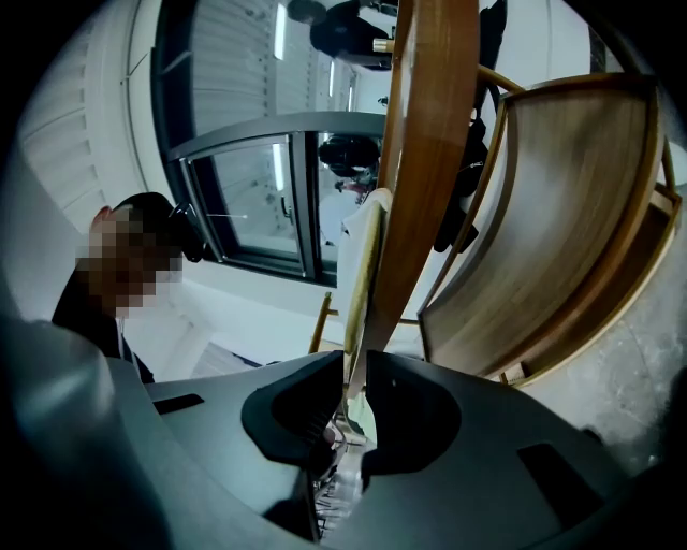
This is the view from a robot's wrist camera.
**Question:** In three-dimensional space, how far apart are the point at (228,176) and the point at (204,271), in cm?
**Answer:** 79.3

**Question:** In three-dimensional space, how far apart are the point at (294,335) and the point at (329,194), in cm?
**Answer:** 104.1

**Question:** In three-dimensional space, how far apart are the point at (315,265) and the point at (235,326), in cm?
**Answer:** 115.9

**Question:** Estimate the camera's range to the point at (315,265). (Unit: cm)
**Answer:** 106.7

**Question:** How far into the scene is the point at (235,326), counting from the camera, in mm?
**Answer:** 1420

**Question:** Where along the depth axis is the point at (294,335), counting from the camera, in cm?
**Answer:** 119.7

